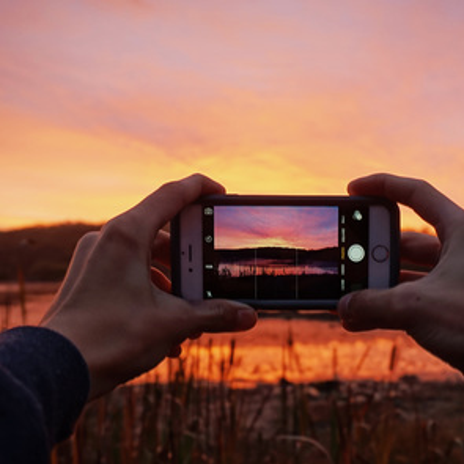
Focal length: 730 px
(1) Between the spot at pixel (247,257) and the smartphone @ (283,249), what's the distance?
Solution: ~2.3 cm
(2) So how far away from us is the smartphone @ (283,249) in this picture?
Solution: ~45.6 cm
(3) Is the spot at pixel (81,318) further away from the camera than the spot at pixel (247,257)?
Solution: no
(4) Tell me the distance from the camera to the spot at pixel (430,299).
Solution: ~37.9 cm
